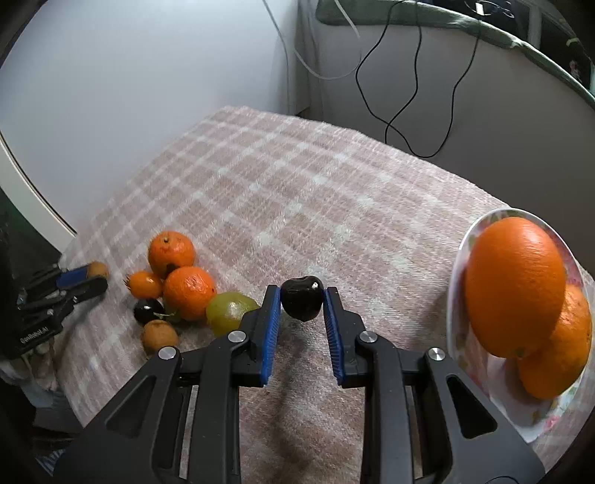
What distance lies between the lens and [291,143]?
248 mm

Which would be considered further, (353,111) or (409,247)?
(353,111)

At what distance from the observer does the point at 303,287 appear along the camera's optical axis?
0.398 feet

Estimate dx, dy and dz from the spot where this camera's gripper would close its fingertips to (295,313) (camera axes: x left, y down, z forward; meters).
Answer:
(0.003, 0.007, -0.007)

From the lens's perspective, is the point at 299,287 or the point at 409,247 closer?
the point at 299,287

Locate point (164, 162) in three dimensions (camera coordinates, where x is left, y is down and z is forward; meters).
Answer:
(0.187, -0.101, 0.269)

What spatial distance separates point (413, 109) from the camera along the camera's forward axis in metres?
0.39

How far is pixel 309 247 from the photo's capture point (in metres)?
0.17

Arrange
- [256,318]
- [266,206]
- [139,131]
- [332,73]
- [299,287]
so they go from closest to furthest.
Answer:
[256,318]
[299,287]
[266,206]
[139,131]
[332,73]

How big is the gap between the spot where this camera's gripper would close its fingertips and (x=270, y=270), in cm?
4.0

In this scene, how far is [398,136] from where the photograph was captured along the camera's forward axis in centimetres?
45.6

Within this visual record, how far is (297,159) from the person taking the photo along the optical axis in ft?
0.75

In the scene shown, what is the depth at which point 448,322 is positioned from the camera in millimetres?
94

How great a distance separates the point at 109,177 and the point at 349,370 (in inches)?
15.22

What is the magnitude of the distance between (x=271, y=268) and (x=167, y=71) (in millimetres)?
347

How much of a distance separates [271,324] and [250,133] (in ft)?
0.84

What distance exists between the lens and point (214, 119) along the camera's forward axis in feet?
1.04

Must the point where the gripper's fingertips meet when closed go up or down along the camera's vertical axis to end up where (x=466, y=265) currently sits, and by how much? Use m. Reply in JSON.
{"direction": "up", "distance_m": 0.018}

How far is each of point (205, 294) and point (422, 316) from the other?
0.14 m

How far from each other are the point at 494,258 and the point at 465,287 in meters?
0.03

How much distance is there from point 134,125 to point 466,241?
41.8cm

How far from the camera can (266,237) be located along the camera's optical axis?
0.584 feet

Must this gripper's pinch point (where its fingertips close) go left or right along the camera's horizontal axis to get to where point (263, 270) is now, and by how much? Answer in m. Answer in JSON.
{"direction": "left", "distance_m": 0.026}

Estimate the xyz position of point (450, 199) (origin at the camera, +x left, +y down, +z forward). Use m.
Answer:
(-0.143, -0.033, 0.180)

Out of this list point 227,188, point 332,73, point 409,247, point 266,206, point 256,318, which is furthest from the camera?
point 332,73

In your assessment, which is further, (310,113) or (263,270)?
(310,113)

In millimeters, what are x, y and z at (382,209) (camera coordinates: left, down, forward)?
(-69, -21, 182)
